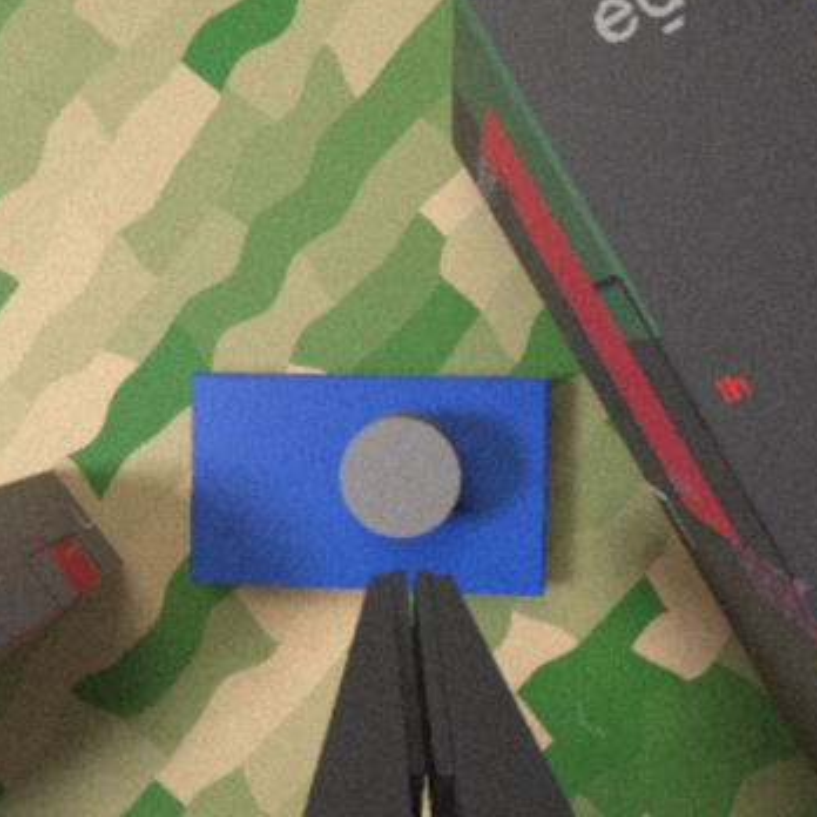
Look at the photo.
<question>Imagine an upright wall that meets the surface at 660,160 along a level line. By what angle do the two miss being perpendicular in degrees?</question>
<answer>~0°</answer>
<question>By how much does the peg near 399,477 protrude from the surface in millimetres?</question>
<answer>~18 millimeters</answer>
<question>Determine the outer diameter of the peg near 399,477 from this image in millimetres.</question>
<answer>~20 millimeters</answer>
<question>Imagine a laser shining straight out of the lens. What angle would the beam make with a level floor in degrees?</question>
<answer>~86°</answer>
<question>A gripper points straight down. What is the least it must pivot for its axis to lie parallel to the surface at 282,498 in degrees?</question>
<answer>~90°</answer>
